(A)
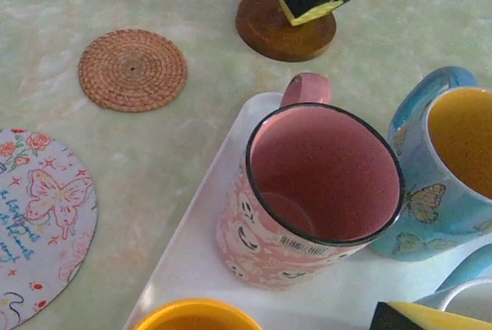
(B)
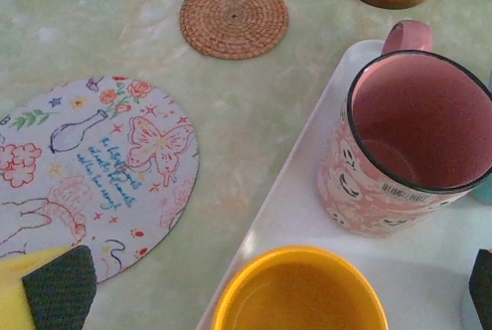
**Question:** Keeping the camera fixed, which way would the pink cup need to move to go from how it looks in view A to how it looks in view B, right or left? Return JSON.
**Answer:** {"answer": "right"}

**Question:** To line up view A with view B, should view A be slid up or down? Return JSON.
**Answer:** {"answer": "up"}

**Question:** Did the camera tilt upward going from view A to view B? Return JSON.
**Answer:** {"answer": "no"}

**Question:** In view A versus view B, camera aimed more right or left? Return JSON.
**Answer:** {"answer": "right"}

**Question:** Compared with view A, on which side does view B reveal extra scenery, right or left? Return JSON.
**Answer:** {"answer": "left"}

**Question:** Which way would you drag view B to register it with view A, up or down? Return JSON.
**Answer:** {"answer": "down"}

